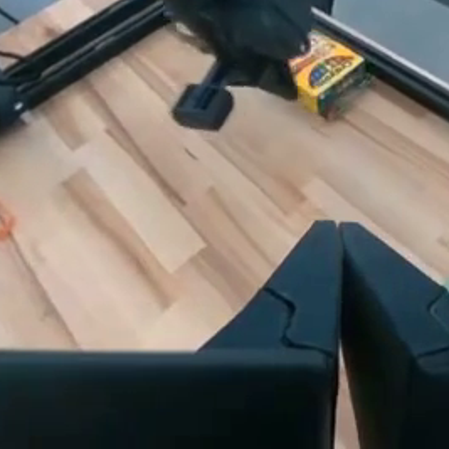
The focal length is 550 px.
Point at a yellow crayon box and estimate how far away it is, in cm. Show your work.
Pixel: (328, 71)
Edges: (303, 103), (347, 47)
Span in pixels = sqrt((347 - 303)^2 + (103 - 47)^2) = 71 px
Real span: about 7.9 cm
Depth = focal length * real span / span in pixels = 550 * 7.9 / 71 = 61.2 cm
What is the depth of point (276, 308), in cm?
6.9
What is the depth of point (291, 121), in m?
0.574
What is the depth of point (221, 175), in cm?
54.4
